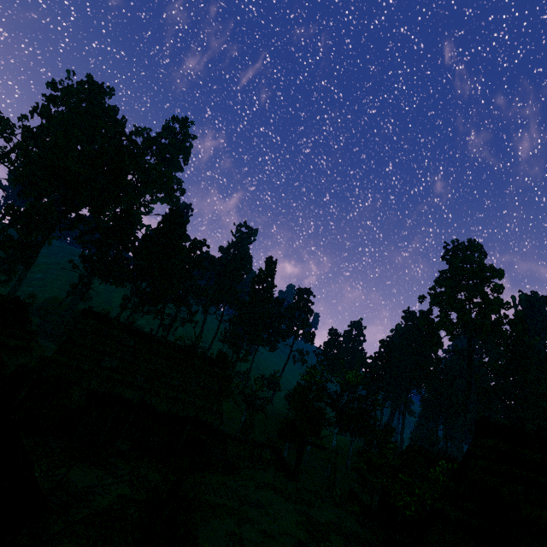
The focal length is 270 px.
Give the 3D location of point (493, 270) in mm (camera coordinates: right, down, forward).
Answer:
(47326, -643, 58812)

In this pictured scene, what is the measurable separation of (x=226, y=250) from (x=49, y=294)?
4455 cm

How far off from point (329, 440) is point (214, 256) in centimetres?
4767

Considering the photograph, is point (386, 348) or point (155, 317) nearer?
point (155, 317)

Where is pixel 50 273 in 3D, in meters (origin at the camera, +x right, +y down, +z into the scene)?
(-63.75, -0.12, 78.31)

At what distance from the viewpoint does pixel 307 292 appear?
7238 centimetres

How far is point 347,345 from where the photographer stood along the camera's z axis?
76375 millimetres

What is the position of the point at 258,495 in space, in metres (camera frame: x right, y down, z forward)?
(-1.01, 14.93, 18.41)

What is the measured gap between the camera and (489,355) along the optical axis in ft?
228

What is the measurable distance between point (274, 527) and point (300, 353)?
54073 millimetres

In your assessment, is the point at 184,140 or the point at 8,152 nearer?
the point at 8,152

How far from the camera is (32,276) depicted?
73125 mm

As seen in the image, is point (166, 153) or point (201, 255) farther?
point (166, 153)

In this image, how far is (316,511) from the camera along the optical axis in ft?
63.7

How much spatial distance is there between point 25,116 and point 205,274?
48064 millimetres

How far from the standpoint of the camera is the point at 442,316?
6334cm

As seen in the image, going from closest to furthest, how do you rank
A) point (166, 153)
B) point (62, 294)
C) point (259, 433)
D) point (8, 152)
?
point (259, 433) < point (8, 152) < point (166, 153) < point (62, 294)

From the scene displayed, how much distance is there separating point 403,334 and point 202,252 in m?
55.8

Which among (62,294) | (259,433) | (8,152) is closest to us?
(259,433)

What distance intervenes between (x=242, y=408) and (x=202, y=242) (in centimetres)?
3535

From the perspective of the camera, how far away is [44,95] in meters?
57.6

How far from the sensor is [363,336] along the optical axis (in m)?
76.9

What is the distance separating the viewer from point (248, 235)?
76312mm
